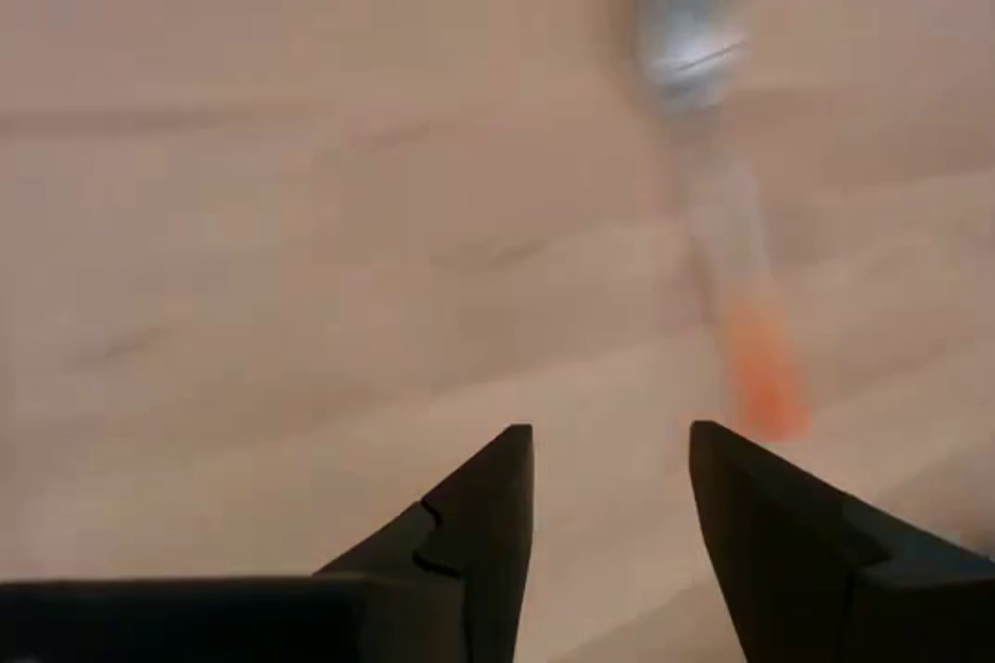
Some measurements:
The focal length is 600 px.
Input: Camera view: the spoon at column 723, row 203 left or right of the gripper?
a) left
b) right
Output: b) right
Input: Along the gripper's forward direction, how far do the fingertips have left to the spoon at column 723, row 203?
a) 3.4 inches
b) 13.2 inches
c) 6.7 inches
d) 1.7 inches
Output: c) 6.7 inches
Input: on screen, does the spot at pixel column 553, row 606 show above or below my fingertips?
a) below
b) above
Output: a) below
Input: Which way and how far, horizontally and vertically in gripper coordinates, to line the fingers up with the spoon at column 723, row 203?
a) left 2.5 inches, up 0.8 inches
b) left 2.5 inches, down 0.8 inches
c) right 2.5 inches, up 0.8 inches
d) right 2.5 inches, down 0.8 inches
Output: c) right 2.5 inches, up 0.8 inches
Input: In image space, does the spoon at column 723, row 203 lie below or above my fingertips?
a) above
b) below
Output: a) above
